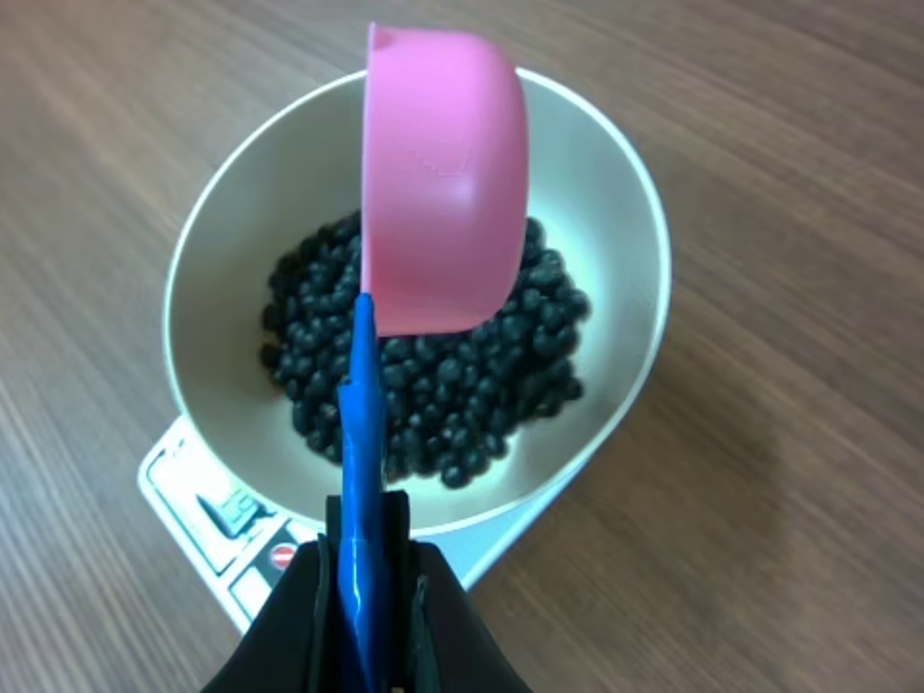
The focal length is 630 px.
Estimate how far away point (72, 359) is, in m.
0.367
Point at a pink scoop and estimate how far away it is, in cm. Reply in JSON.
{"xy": [445, 131], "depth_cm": 13.4}
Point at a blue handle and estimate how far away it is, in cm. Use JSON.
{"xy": [364, 578], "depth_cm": 7.7}
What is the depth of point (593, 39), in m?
0.328
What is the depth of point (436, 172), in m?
0.133
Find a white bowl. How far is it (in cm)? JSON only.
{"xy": [283, 189], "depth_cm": 25.6}
